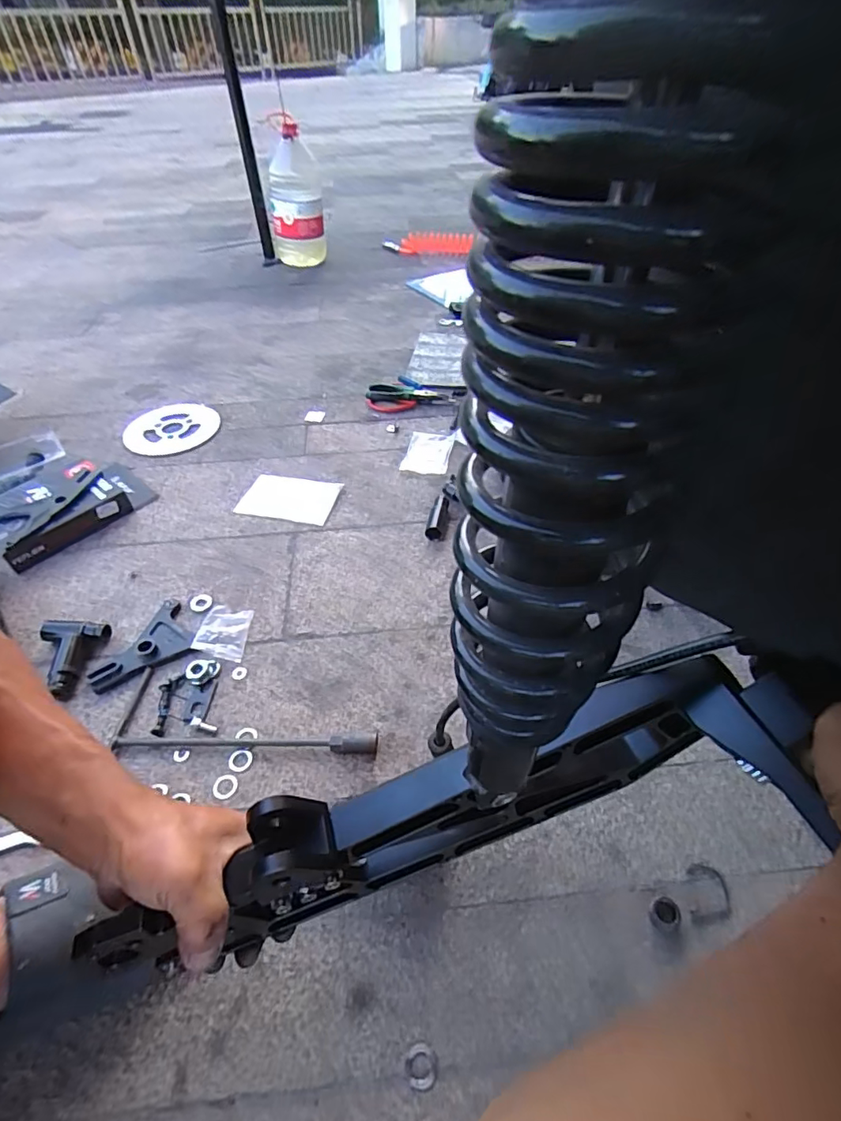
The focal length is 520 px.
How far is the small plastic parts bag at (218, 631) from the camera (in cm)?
64.6
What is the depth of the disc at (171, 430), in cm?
96.3
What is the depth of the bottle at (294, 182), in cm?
146.2
